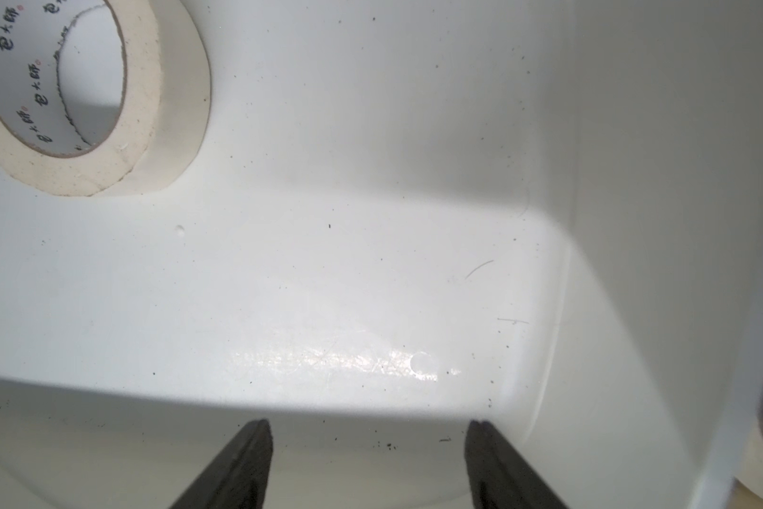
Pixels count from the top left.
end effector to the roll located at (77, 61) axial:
0.15 m.
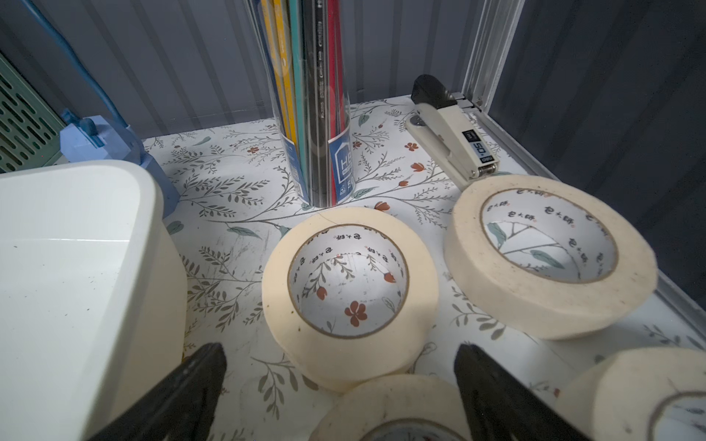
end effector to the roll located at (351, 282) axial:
0.10 m.
